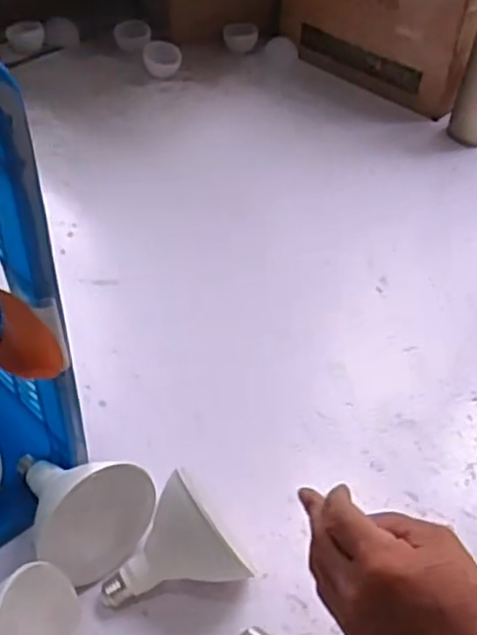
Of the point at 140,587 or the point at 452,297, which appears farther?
the point at 452,297

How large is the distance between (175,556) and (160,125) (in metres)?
0.788

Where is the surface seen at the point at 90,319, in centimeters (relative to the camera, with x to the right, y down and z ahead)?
(-17.4, 0.4, 84.0)

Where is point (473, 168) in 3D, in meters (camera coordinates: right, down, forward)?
(0.381, -0.238, 1.158)

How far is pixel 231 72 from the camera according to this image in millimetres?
1307

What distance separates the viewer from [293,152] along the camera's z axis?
114.7 centimetres

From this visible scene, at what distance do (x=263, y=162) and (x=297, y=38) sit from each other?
0.341 meters

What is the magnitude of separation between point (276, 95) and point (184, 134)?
0.206 m

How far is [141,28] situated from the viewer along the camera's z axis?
4.285ft

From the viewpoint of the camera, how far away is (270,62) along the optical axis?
1333 millimetres

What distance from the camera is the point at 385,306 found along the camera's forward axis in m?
0.886

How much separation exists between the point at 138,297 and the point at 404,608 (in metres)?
0.608

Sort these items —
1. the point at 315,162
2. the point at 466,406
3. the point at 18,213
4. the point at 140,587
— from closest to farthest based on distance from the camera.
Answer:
the point at 18,213
the point at 140,587
the point at 466,406
the point at 315,162

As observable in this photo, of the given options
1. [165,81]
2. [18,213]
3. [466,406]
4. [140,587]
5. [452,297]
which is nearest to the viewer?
[18,213]

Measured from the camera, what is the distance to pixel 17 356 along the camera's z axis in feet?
1.822

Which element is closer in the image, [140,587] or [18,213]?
[18,213]

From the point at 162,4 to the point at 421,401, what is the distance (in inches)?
38.19

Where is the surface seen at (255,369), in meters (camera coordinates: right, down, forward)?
(0.020, 0.061, 0.806)

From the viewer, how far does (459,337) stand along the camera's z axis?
861 mm

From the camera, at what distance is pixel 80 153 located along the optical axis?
1080 millimetres

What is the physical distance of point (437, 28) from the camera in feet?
3.790

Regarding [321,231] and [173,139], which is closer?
[321,231]

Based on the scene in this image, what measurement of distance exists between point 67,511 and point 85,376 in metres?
0.236
